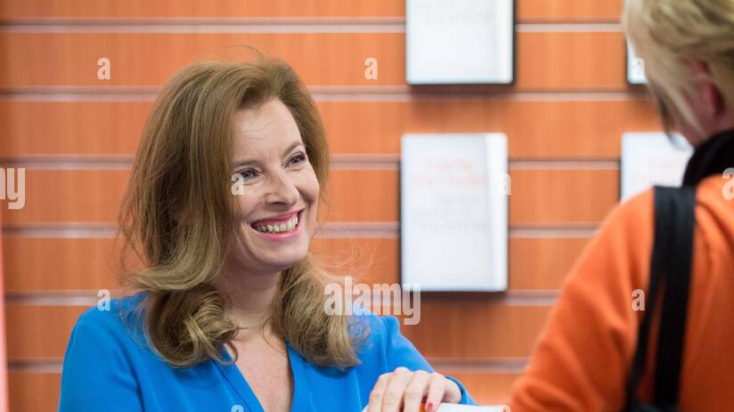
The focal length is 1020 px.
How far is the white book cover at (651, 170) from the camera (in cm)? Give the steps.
Endpoints: (619, 155), (690, 155)
True size ~ 25.3 cm
Size in pixels = 690 - 619 = 71 px
Depth = focal length * true size / size in pixels = 1020 * 25.3 / 71 = 363.5 cm
